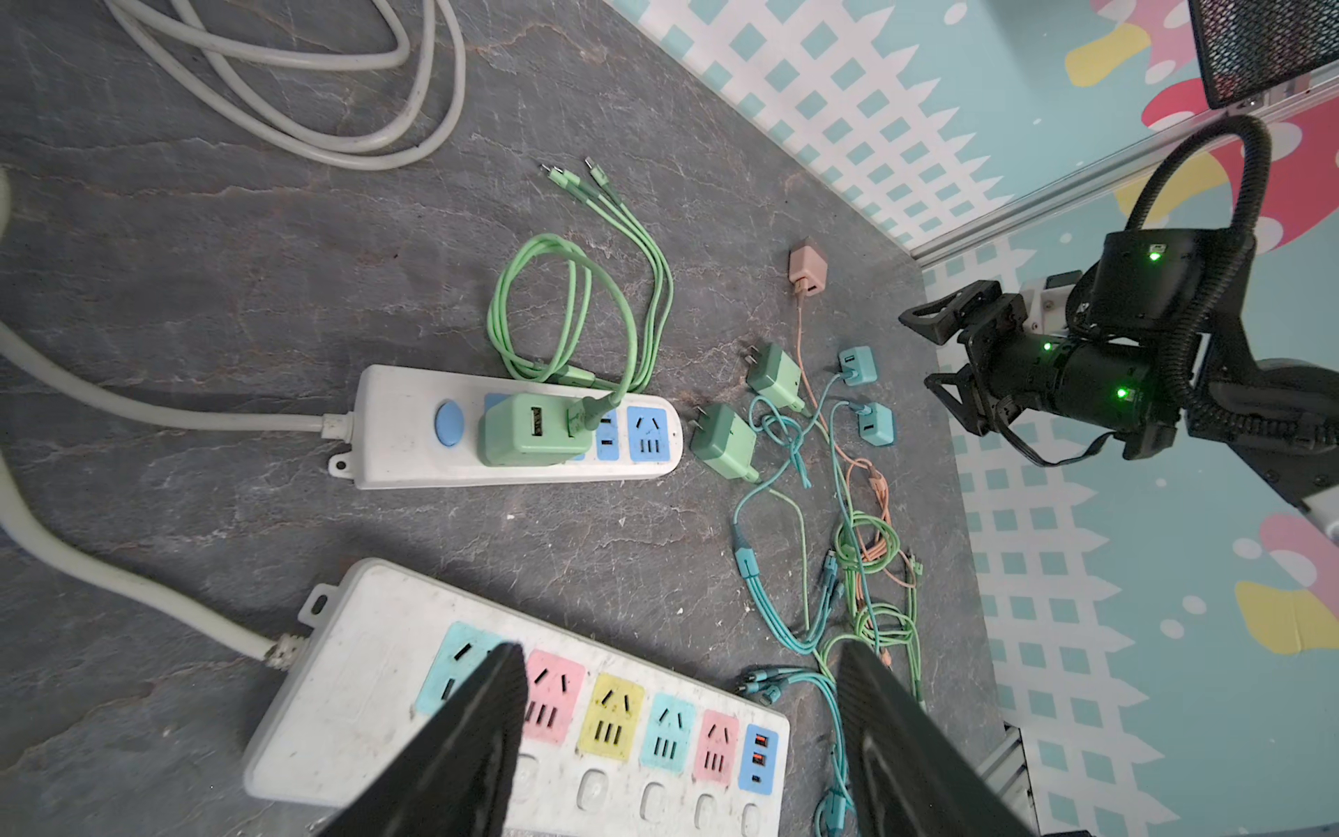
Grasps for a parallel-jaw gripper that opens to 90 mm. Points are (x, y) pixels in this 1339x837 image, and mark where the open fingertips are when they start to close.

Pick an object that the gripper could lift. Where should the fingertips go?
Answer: [[568, 225], [576, 158]]

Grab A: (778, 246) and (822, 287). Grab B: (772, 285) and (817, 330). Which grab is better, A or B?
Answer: A

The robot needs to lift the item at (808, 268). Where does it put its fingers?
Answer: [[778, 253], [822, 301]]

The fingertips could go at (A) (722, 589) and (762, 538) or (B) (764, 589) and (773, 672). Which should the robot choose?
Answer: A

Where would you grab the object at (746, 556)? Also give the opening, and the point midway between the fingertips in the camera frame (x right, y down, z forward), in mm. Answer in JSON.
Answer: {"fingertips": [[734, 541], [773, 649]], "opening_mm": 90, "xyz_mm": [62, 145, 379]}

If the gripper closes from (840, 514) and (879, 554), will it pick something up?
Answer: Yes

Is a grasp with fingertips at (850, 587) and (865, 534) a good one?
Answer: No

